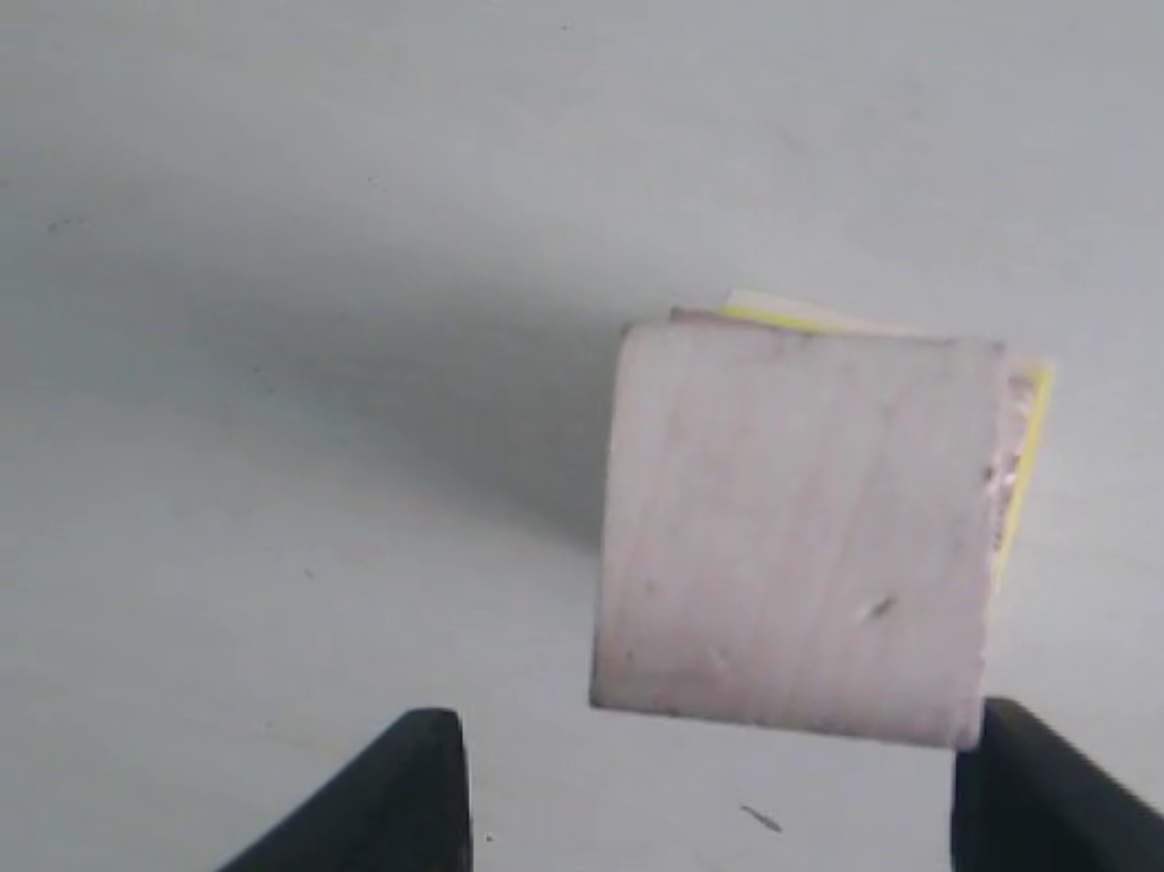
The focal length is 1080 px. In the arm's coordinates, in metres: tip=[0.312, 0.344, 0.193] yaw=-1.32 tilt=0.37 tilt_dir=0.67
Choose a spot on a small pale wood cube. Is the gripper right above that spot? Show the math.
Small pale wood cube: at (796, 579)
Spot straight below the gripper: (797, 578)
Offset right in the picture ≈ 0.010 m
Offset up in the picture ≈ 0.025 m
Picture right, in the arm's axes = (cos(yaw), sin(yaw)) = (cos(-1.32), sin(-1.32)) = (0.248, -0.969)
Picture up, in the arm's axes = (-sin(yaw), cos(yaw)) = (0.969, 0.248)
Move = offset right × picture right + offset up × picture up = 0.010 × (0.248, -0.969) + 0.025 × (0.969, 0.248) = (0.027, -0.003) m
New position = tip + move = (0.312, 0.344) + (0.027, -0.003) = (0.339, 0.341) m
Distance to move = √(0.027² + (-0.003)²) = 0.027 m
Lined up (within 0.02 m)? 0.027 ≥ 0.02, so no
